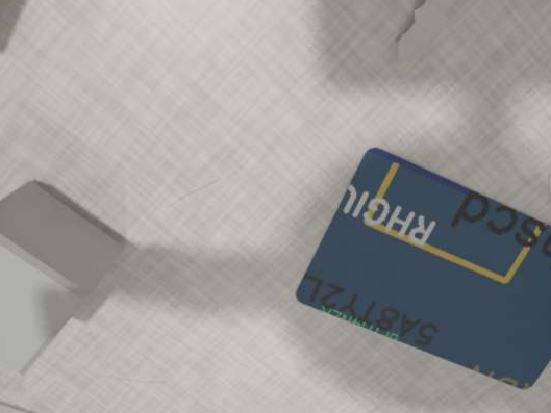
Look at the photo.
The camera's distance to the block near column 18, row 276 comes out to 146 millimeters.
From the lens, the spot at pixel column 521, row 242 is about 169 millimeters away.
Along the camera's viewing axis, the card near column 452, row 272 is 173 millimeters out.
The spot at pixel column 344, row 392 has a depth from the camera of 191 millimeters.
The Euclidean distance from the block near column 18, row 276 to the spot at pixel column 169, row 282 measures 46 millimeters.
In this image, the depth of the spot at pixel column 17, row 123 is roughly 166 millimeters.
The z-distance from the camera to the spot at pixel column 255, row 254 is 176 millimeters.
